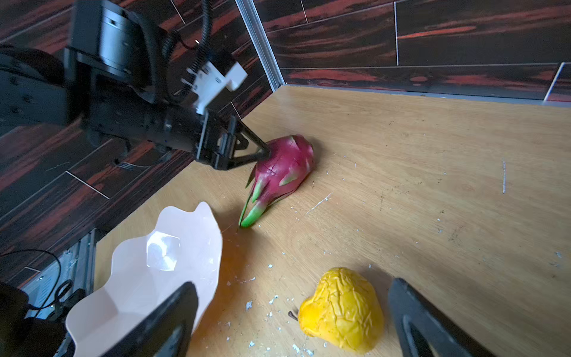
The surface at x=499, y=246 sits 208 millimetres from the camera.
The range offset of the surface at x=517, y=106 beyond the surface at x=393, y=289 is 213 millimetres.
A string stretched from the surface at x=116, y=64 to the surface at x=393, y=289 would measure 287 millimetres.
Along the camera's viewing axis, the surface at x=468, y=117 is 329 millimetres out.
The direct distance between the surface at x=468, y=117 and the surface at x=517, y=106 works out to 62 millimetres.
